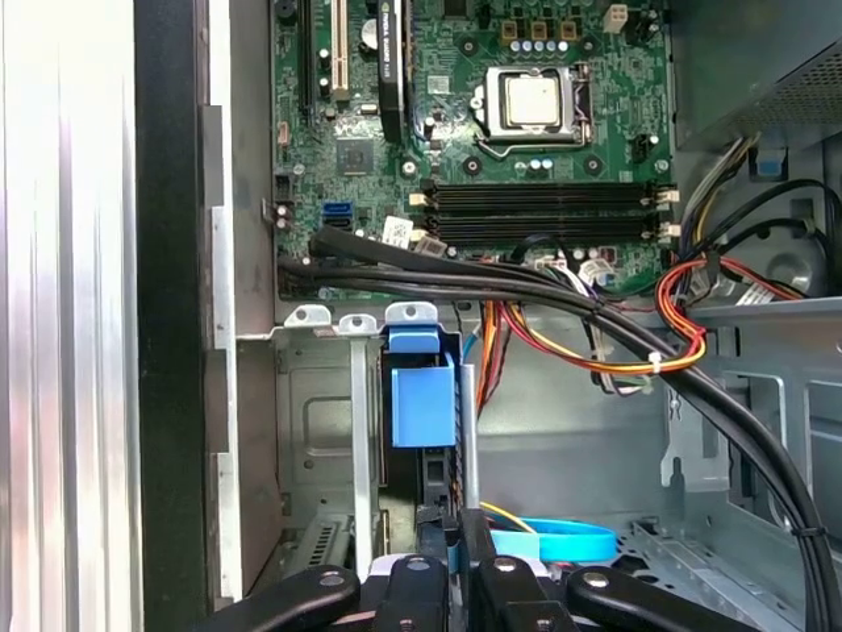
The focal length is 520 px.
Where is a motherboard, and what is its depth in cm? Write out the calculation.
Position in the image: (449, 128)
Edge pixels: (274, 145), (670, 145)
Size in pixels = 670 - 274 = 396 px
Actual size ≈ 24.4 cm
Distance from the camera = focal length · actual size / size in pixels = 520 · 24.4 / 396 = 32.0 cm
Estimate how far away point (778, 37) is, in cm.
24.1
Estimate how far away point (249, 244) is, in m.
0.255
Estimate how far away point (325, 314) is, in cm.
17.0
